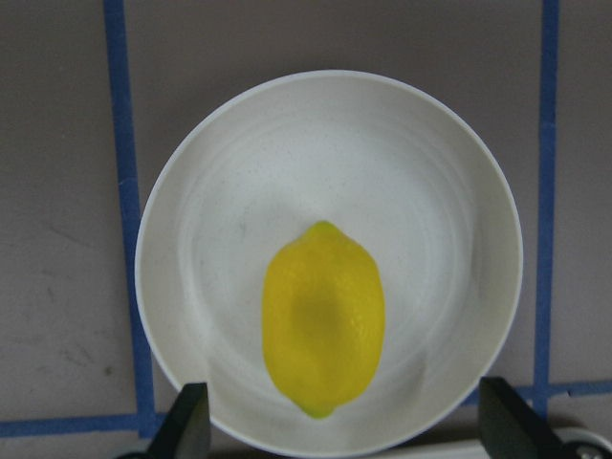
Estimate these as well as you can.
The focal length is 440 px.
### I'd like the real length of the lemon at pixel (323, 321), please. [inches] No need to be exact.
4 in.

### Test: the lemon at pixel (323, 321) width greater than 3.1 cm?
Yes.

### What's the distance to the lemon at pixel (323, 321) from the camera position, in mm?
189 mm.

